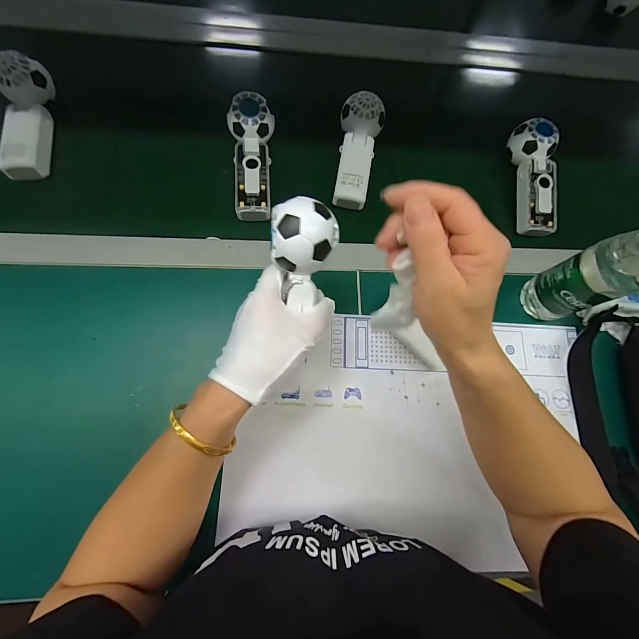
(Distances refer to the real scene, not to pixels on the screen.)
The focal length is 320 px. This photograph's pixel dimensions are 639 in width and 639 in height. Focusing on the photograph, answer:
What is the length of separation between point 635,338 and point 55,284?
3.250ft

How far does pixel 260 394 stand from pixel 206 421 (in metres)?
0.046

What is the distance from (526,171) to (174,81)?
0.683 meters

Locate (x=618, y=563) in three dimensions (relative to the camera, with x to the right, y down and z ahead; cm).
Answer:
(21.7, 17.7, 23.0)

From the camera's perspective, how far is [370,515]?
0.341 meters

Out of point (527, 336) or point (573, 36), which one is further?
point (573, 36)

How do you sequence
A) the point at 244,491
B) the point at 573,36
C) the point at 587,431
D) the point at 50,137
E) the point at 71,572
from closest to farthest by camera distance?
1. the point at 71,572
2. the point at 244,491
3. the point at 587,431
4. the point at 50,137
5. the point at 573,36

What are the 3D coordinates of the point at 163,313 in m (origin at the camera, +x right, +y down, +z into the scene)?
(-0.411, -0.016, 0.833)

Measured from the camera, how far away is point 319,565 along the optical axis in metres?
0.205

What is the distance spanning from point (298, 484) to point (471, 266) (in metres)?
0.289

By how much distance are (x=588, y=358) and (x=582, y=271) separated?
126mm

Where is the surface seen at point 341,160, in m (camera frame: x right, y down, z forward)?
(0.031, -0.223, 0.444)

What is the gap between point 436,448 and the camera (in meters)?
0.375

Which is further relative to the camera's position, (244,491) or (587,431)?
(587,431)

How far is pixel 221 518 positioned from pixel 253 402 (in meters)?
0.177

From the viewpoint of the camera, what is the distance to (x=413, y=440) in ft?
1.226

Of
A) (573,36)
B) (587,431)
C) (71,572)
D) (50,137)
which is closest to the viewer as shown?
(71,572)

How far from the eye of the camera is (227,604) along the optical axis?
0.582 ft

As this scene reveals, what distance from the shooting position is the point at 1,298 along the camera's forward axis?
579mm

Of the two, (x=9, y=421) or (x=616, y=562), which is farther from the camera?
(x=9, y=421)

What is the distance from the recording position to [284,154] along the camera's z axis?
2.630 feet

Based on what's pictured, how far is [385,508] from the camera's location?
346 mm

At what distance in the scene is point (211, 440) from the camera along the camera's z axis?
24.3 cm
